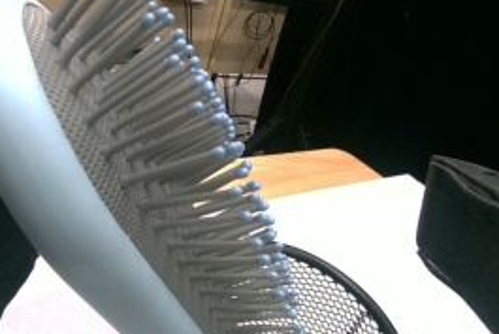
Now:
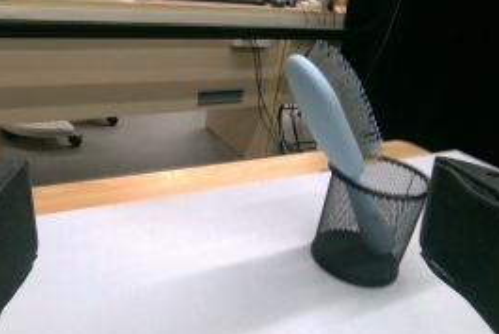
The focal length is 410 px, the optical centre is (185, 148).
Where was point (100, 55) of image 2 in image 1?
out of view
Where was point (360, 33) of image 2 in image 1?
[309, 0]
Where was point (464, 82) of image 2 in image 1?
[412, 71]
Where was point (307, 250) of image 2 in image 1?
out of view
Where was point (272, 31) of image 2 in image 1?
out of view
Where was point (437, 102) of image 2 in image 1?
[380, 91]
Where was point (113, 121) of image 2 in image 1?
hidden
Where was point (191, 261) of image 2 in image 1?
out of view
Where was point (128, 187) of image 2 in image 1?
out of view
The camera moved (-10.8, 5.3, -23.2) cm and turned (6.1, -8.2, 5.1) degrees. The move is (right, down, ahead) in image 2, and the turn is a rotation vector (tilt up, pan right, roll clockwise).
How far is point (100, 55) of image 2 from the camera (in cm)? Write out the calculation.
In image 1: out of view, so can't triangulate
Depth ≈ 143.9 cm
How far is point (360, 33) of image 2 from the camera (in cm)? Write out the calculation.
In image 1: (309, 0)
Lens distortion: small
Without the rotation = (309, 0) rotated by (-6.1, 8.2, -5.1) degrees = (358, 28)
Disparity in y = 28 - 33 = -5 px, too small to triangulate
Depth ≈ 143.7 cm
